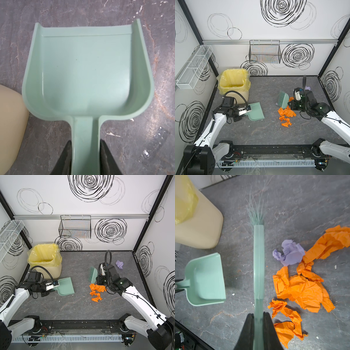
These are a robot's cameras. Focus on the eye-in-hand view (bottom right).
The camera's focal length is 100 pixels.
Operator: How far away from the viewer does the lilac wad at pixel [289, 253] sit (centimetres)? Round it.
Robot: Close to 29 centimetres.
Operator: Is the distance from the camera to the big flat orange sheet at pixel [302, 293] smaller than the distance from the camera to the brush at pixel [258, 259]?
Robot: nope
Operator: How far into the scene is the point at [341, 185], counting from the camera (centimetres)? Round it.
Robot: Around 28 centimetres.
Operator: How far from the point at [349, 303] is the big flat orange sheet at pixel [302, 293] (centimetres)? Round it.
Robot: They're about 10 centimetres apart.
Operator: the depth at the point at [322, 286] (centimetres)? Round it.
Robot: About 25 centimetres from the camera.
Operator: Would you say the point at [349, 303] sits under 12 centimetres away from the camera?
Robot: nope
